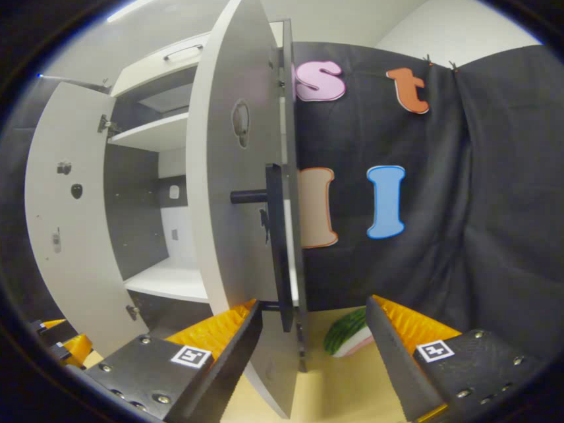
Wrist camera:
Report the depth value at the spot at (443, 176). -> ~24.9in
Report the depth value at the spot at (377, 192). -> ~27.5in
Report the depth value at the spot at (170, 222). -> ~27.6in
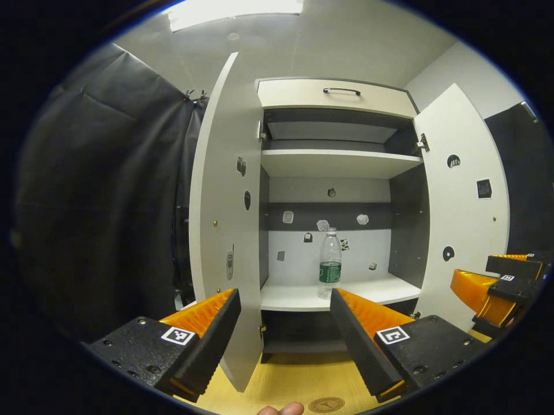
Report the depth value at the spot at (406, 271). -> ~18.9in
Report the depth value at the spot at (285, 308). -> ~15.8in
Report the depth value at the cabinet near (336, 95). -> ~16.9in
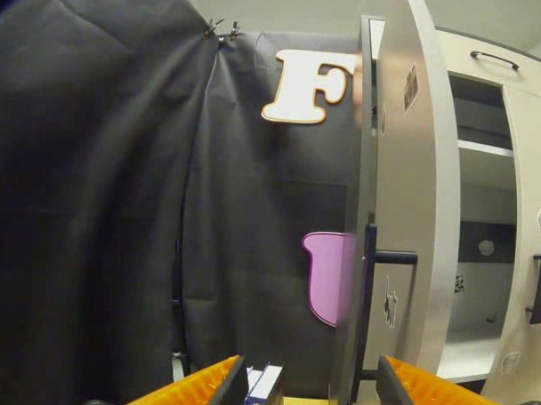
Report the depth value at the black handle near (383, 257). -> ~6.4in
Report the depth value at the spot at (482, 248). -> ~22.0in
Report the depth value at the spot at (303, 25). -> ~32.9in
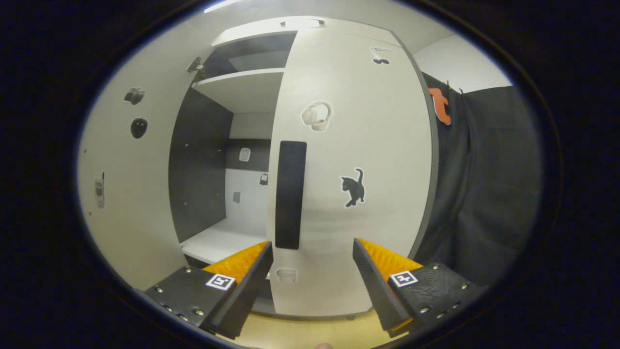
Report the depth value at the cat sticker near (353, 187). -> ~7.8in
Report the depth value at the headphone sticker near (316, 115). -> ~7.5in
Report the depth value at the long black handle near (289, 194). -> ~6.4in
